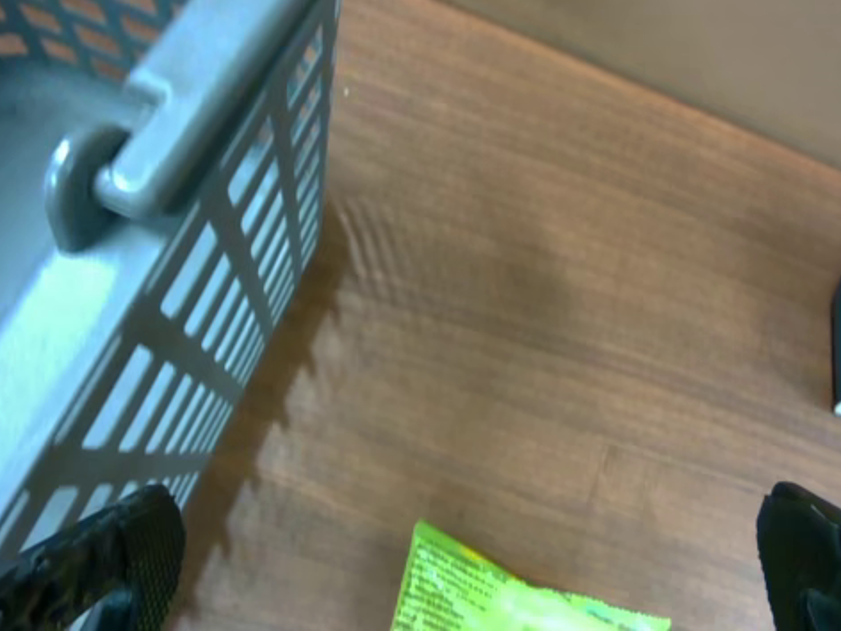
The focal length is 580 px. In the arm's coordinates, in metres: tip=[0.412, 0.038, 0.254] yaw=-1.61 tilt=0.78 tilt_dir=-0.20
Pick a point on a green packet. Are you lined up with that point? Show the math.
Green packet: at (462, 596)
Spot straight below the gripper: (399, 503)
Offset right in the image ≈ 0.035 m
Offset up in the image ≈ -0.048 m
Image right, in the arm's axes = (cos(yaw), sin(yaw)) = (cos(-1.61), sin(-1.61)) = (-0.039, -0.999)
Image up, in the arm's axes = (-sin(yaw), cos(yaw)) = (0.999, -0.039)
Move = offset right × image right + offset up × image up = 0.035 × (-0.039, -0.999) + (-0.048) × (0.999, -0.039) = (-0.049, -0.033) m
New position = tip + move = (0.412, 0.038) + (-0.049, -0.033) = (0.363, 0.005) m
Length of the move = √((-0.049)² + (-0.033)²) = 0.059 m
Lined up (within 0.02 m)? 0.059 ≥ 0.02, so no
